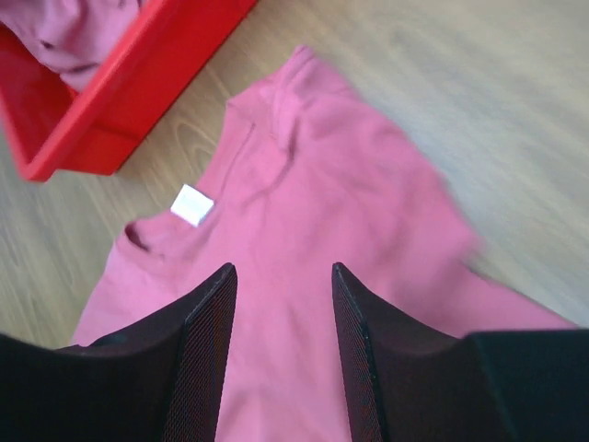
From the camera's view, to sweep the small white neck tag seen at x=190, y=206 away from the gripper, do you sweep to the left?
Yes
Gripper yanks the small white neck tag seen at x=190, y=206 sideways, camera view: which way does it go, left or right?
Right
